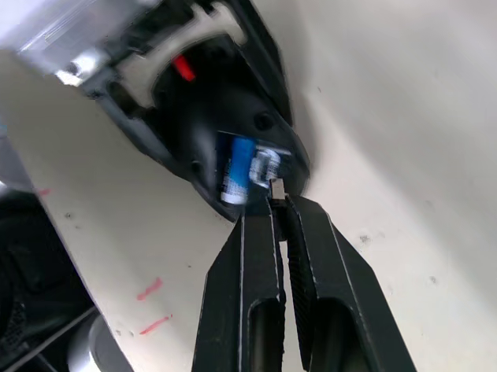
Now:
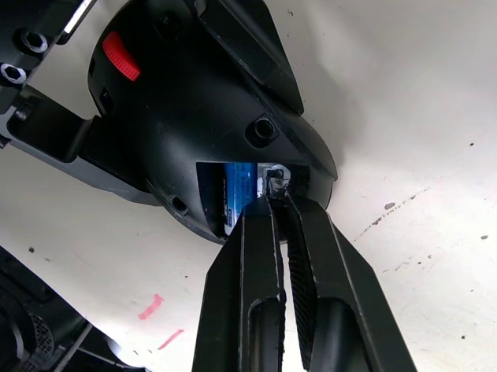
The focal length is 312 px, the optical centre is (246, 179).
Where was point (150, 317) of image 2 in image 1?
[146, 299]
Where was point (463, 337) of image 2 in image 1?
out of view
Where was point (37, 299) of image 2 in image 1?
[27, 287]
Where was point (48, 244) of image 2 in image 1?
[84, 214]
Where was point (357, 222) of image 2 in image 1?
hidden
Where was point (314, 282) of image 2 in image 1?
on the gripper
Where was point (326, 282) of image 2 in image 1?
on the gripper
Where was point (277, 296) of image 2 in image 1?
on the gripper
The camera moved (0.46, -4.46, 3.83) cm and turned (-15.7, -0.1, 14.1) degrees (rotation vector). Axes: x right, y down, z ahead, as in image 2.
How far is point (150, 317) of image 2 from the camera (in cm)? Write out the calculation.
Same point in image 1: (146, 299)
Lens distortion: small
Without the rotation = (146, 299) rotated by (15.7, 0.1, -14.1) degrees = (174, 228)
Parallax in y = 228 − 317 = -89 px
Pixels from centre = 228 − 179 = 49 px
Depth = (focal length × move down − pixels from centre × move ahead) ÷ parallax = (312 × (-4.46) − 49 × 3.83) ÷ (-89) = (-1391.52 − 187.67) ÷ (-89) = -1579.19 ÷ (-89) = 17.7 cm
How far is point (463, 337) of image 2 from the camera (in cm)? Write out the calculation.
Same point in image 1: out of view, so can't triangulate
Depth ≈ 14.3 cm
